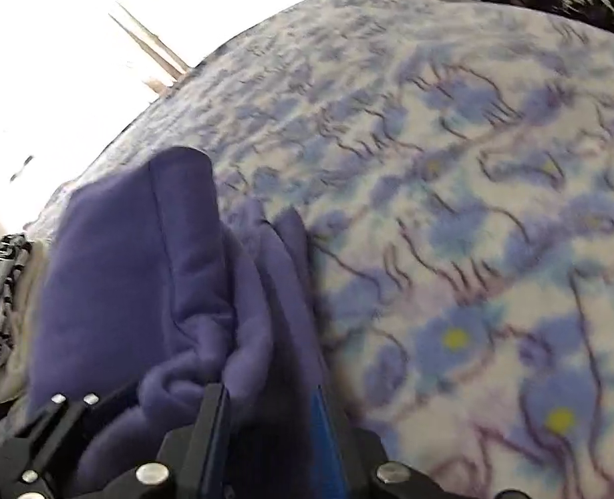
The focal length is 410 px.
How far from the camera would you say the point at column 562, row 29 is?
around 12.3 in

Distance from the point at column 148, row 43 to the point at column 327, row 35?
around 31.7 in

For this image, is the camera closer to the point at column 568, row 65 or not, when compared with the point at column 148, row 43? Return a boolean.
true

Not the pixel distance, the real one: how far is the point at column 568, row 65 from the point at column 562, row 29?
around 2.8 in

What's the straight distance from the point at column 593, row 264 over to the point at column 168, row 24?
around 52.5 in

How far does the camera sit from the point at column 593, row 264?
around 7.2 in

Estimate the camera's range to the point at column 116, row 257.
around 10.4 in

